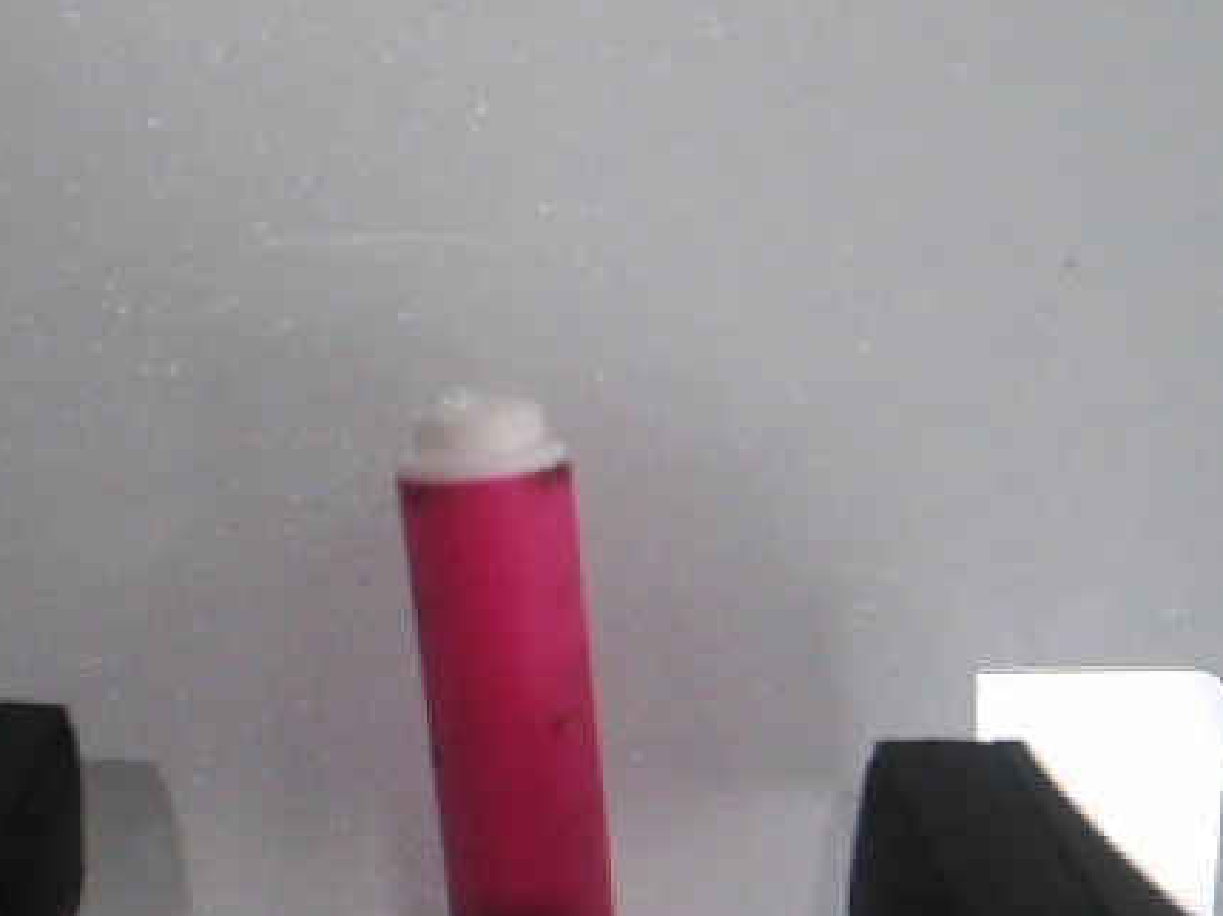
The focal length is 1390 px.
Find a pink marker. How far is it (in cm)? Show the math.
Pixel: (484, 479)
Opposite edges: (443, 830), (604, 813)
Apparent size = √((604 − 443)² + (830 − 813)²) = 162 px
Actual size ≈ 1.5 cm
Depth = focal length × actual size / apparent size = 1390 × 1.5 / 162 = 12.9 cm
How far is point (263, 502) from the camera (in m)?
0.132
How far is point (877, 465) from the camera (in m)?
0.133
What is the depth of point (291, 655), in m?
0.134
